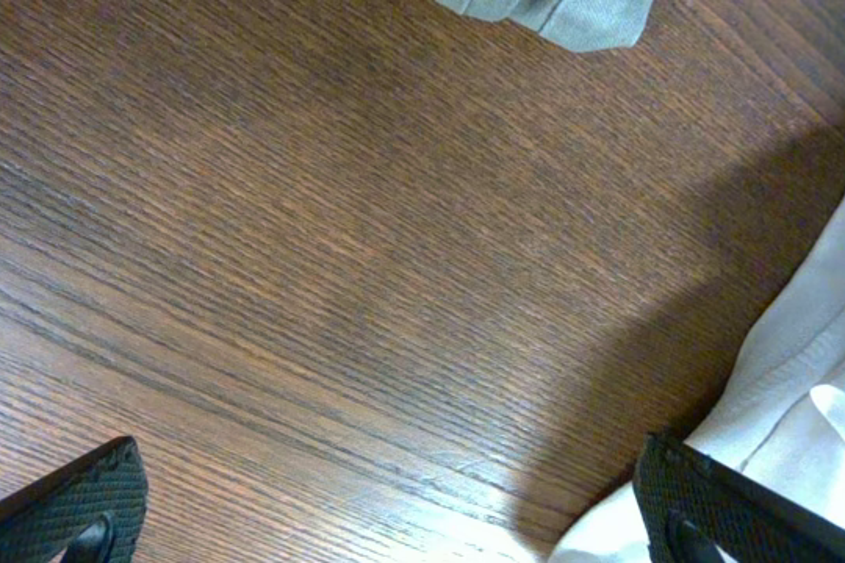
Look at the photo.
what sideways move puts the gripper in line with the white cloth near (797,423)? 5.6 inches to the right.
how much further does the gripper need to advance to be level with the white cloth near (797,423) 2.6 inches along the approach axis.
